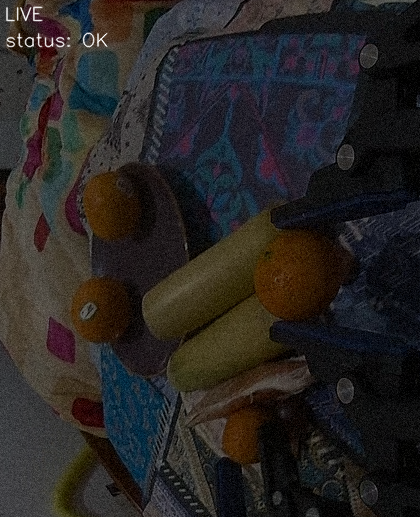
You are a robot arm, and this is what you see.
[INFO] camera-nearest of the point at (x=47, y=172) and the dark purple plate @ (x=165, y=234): dark purple plate @ (x=165, y=234)
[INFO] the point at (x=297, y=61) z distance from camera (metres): 0.180
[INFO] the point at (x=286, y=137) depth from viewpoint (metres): 0.194
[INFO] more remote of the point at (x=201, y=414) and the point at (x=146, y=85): point at (x=146, y=85)
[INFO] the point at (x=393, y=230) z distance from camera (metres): 0.148
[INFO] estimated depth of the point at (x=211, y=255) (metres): 0.192
